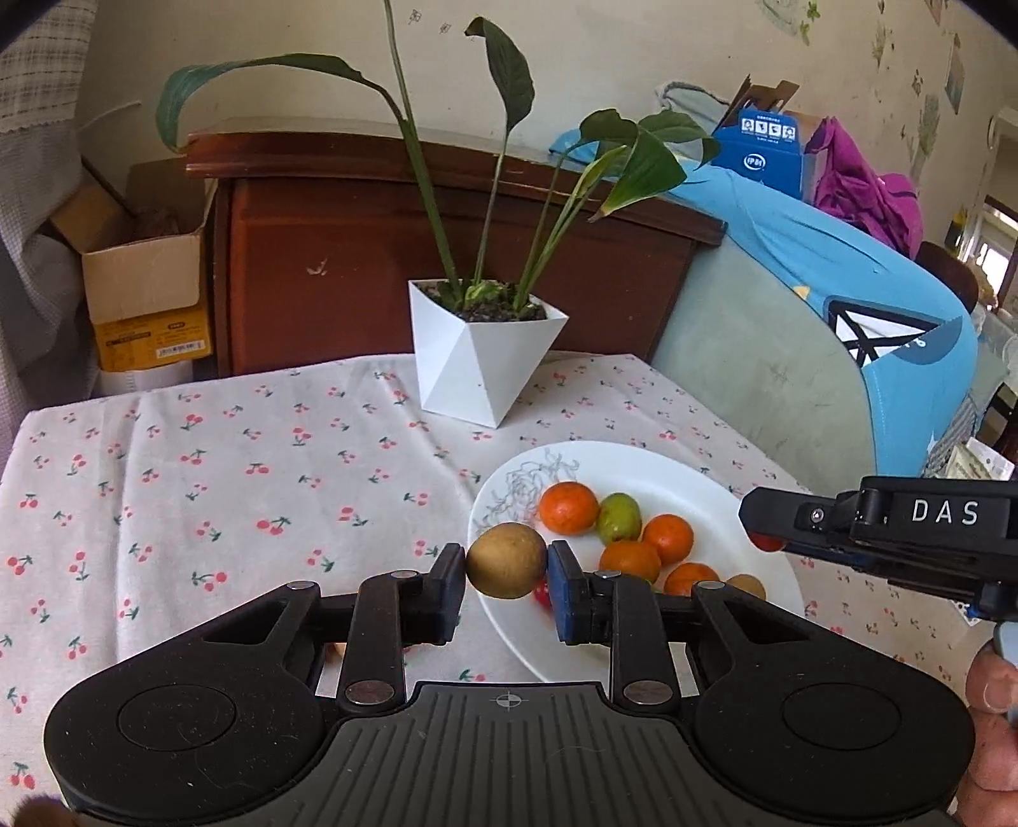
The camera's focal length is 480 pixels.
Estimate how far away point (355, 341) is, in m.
0.348
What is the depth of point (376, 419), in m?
0.313
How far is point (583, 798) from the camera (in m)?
0.041
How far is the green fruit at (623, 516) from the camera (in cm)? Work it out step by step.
Real size: about 2.5 cm
Endpoints: (596, 522), (640, 513)
Size in the image = sqrt((640 - 596)^2 + (522 - 513)^2) = 45 px
Depth = focal length * real size / size in the image = 480 * 2.5 / 45 = 26.7 cm
